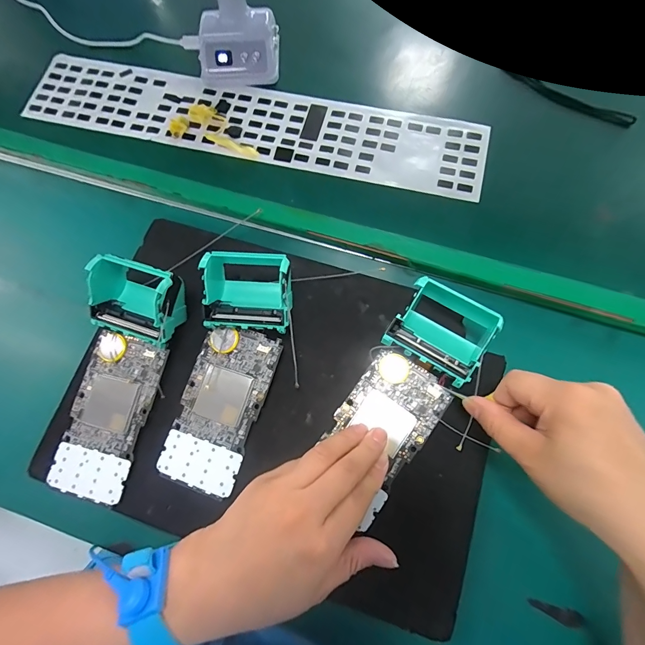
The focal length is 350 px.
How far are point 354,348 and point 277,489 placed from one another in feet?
0.419

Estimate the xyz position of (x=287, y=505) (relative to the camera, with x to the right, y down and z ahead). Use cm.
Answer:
(-2.1, 11.3, 21.8)

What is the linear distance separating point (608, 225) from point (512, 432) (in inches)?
8.90

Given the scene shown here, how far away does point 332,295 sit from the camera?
0.314 m

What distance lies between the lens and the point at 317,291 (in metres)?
0.315

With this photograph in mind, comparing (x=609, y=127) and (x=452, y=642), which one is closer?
(x=452, y=642)

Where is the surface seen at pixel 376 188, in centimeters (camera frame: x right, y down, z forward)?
(5.0, -12.6, 33.1)

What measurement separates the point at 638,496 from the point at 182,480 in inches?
11.31

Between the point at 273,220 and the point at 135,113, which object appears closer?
the point at 273,220

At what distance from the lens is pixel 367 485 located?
241 mm

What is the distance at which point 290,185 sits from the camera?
13.21 inches

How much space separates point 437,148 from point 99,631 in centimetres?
45.8

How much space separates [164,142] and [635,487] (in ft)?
1.462

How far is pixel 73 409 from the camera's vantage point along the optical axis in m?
0.289

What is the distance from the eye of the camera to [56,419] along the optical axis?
292 millimetres

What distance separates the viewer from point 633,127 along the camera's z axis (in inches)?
13.29

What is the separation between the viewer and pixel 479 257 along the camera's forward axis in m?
0.316

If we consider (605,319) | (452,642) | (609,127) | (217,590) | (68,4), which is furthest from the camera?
(68,4)

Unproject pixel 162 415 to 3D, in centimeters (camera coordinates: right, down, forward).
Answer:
(-13.1, 7.6, 28.8)

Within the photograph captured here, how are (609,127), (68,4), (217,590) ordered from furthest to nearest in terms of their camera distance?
(68,4) > (609,127) > (217,590)

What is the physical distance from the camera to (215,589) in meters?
0.199

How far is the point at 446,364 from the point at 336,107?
27.7 centimetres

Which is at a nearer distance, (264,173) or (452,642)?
(452,642)
